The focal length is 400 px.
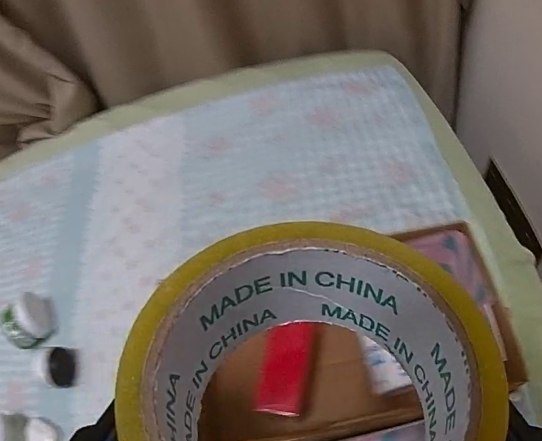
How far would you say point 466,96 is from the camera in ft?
2.586

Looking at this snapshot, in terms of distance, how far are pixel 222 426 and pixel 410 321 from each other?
12.49 inches

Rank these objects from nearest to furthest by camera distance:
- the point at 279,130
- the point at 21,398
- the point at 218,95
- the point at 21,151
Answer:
1. the point at 21,398
2. the point at 279,130
3. the point at 218,95
4. the point at 21,151

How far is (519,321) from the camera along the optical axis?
1.195 ft

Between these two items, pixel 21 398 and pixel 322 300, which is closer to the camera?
pixel 322 300

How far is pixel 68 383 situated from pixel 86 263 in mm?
179

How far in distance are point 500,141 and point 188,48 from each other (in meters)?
0.654

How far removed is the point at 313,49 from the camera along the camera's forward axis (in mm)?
829

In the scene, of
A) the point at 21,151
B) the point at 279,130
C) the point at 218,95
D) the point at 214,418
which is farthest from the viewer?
the point at 21,151

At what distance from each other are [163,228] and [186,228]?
37mm

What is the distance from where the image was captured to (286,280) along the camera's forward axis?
111 millimetres

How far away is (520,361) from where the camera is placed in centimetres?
25.8

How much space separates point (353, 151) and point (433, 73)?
1.345 ft

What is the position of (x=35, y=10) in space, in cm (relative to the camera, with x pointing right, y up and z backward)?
(-46.6, 42.5, -59.8)

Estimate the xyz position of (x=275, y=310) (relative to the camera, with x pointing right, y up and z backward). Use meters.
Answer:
(0.001, -0.027, -0.117)

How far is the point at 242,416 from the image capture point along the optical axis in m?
0.361

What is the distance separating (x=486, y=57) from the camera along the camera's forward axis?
66.2 centimetres

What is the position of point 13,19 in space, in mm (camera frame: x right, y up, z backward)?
(-500, 404, -576)

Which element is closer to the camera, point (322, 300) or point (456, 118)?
point (322, 300)

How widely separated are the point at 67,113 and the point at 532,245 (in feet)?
3.168

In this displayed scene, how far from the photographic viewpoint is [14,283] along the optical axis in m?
0.554

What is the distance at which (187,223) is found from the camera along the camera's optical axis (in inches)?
20.99
